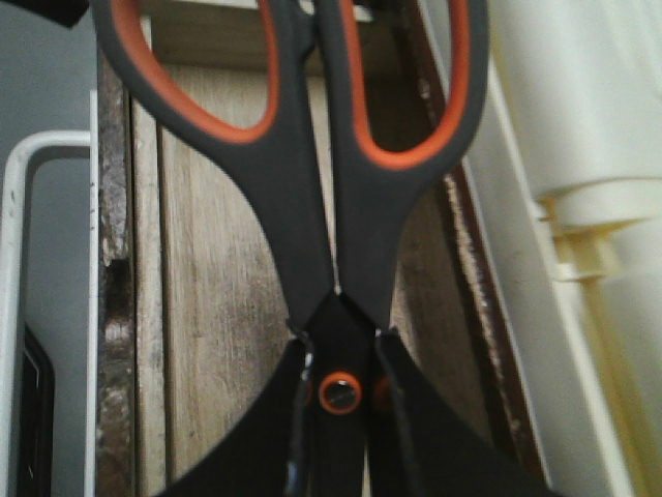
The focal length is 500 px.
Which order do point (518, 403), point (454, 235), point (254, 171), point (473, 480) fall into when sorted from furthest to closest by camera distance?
point (454, 235), point (518, 403), point (254, 171), point (473, 480)

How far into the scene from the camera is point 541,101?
174 mm

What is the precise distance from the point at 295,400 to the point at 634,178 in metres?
0.138

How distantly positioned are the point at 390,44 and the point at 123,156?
13.8cm

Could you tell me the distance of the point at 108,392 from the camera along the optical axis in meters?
0.178

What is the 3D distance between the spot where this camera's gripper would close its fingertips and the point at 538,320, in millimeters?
92

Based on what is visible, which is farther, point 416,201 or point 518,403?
point 518,403

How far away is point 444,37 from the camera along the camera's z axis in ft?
0.709

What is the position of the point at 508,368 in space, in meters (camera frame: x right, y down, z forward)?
(0.063, 0.047, 0.184)

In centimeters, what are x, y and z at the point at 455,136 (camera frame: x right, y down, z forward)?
(2.5, -2.1, 10.7)

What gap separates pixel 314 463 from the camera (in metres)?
0.114

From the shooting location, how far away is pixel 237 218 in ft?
0.855

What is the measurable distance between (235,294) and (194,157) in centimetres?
7.6

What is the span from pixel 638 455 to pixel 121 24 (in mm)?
182

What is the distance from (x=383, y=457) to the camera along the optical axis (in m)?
0.073

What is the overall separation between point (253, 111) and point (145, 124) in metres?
0.076

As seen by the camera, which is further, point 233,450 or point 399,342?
point 399,342

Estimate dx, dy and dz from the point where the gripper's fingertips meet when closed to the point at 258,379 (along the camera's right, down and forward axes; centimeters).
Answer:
(-3.7, 3.5, 12.2)

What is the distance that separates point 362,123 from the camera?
0.105m

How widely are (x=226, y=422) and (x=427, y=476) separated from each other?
182mm

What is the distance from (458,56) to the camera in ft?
0.346

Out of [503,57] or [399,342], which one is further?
[503,57]

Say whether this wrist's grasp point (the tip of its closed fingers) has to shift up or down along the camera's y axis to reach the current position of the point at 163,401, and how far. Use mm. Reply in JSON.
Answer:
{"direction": "down", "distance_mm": 29}

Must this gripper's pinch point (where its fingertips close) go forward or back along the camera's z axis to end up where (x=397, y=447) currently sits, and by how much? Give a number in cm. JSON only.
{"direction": "back", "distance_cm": 4.4}

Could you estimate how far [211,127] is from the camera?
4.08 inches

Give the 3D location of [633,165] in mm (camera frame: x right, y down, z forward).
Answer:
(97, -23, 166)

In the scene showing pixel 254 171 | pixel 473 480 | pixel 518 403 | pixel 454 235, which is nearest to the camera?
pixel 473 480
